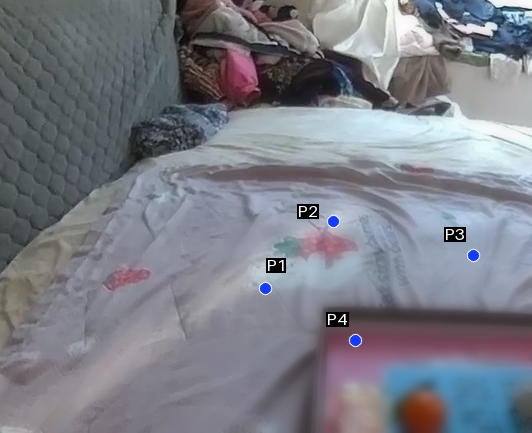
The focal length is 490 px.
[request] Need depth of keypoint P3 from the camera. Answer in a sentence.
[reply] Looking through the camera, keypoint P3 is about 650mm away.
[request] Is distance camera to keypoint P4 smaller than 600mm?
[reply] Yes.
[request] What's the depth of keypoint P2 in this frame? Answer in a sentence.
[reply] The camera is separated from keypoint P2 by 759mm.
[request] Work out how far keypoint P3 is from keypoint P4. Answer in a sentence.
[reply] Between keypoint P3 and keypoint P4, the distance is 266mm.
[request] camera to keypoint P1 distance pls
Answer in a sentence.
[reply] The z-distance from the camera to keypoint P1 is 593mm.
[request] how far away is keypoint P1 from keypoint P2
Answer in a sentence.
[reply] From keypoint P2 to keypoint P1 it is 212mm.
